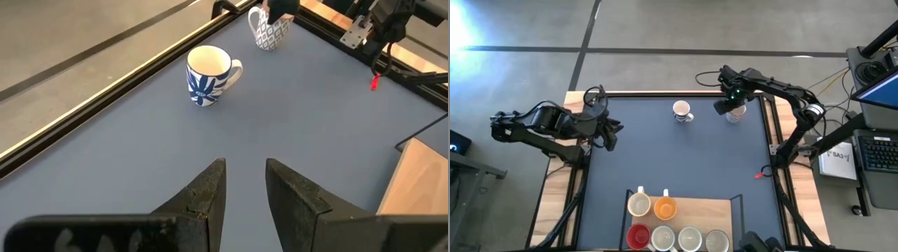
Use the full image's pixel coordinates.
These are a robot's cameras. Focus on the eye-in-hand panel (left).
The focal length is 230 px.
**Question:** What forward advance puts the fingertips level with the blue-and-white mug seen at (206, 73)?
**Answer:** 34.7cm.

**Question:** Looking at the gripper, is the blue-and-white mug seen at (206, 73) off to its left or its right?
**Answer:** Left.

